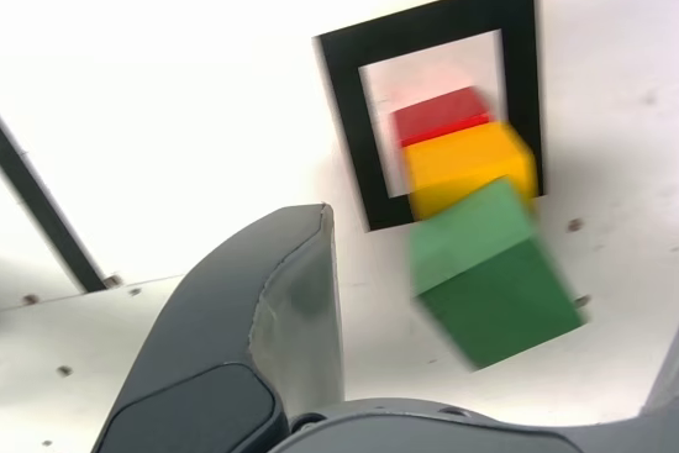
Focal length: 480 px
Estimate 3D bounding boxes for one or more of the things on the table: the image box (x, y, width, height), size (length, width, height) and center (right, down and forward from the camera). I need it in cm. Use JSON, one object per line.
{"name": "red cube", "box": [393, 86, 100, 61], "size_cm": [3.8, 0.7, 4.0], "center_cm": [4.3, -5.1, 21.8]}

